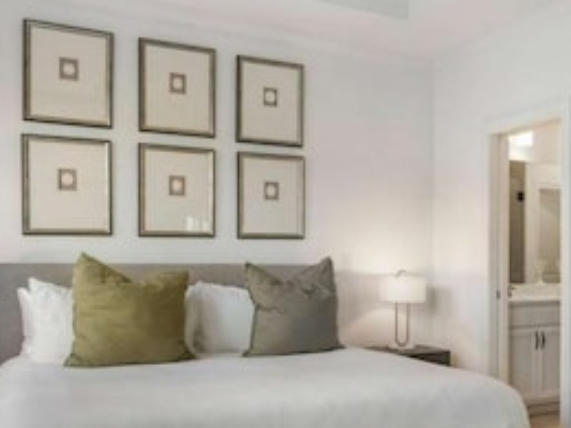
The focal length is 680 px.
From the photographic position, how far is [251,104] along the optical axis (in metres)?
4.66

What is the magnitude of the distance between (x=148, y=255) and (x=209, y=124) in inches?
36.7

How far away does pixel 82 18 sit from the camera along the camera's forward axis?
14.2ft

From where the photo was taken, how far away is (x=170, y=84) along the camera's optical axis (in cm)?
447

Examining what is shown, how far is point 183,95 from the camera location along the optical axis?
4494mm

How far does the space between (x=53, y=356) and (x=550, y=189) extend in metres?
4.14

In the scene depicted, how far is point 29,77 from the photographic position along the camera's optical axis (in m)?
4.17

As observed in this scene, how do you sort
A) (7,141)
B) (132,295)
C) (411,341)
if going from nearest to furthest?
(132,295)
(7,141)
(411,341)

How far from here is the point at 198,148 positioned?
452 centimetres

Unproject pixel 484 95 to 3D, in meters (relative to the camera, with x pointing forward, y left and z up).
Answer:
(4.66, -1.41, 0.83)

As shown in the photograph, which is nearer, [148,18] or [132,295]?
[132,295]

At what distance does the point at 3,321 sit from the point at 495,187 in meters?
3.12

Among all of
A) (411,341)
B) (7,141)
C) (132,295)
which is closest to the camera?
(132,295)

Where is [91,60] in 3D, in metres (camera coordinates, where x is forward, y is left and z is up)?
(4.30, 1.11, 0.89)

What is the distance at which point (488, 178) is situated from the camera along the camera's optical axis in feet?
15.0

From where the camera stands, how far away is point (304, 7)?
425cm

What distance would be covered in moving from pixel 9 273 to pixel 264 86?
1.96 m

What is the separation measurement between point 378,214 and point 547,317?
150 centimetres

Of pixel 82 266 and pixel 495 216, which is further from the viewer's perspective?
pixel 495 216

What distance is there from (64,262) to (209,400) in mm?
2105

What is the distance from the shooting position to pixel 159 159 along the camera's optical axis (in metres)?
4.40

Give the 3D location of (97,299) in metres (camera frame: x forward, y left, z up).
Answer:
(3.41, 0.88, -0.42)

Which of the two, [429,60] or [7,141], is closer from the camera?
[7,141]
